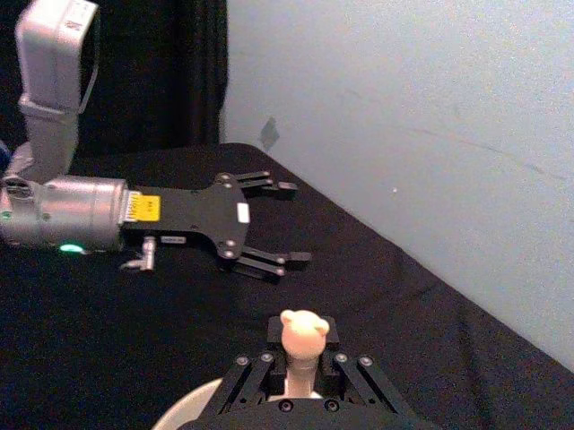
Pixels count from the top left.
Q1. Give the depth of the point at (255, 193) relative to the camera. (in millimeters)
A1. 329 millimeters

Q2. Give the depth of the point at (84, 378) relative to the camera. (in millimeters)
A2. 288 millimeters

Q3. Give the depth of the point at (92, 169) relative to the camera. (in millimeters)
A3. 613 millimeters

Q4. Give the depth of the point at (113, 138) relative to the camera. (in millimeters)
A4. 824 millimeters

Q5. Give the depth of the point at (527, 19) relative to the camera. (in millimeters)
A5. 338 millimeters

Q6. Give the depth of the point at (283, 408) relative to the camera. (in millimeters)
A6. 97 millimeters

